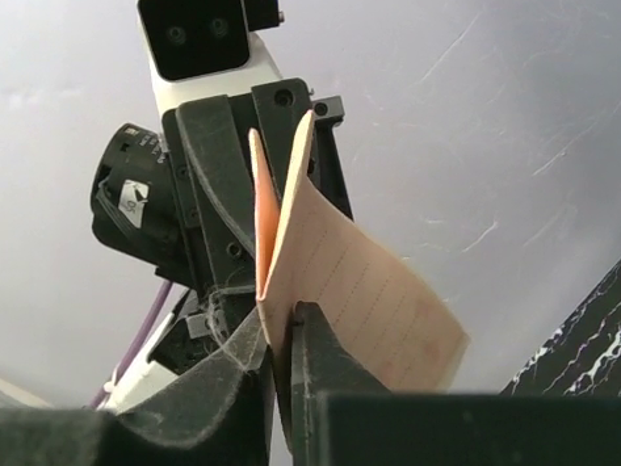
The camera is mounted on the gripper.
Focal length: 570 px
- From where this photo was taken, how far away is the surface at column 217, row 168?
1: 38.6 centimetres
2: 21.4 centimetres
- 2
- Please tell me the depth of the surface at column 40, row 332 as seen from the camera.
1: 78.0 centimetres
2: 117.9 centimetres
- 1
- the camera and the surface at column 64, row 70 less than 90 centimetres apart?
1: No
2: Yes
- 2
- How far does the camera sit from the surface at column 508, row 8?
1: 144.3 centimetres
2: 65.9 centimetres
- 2
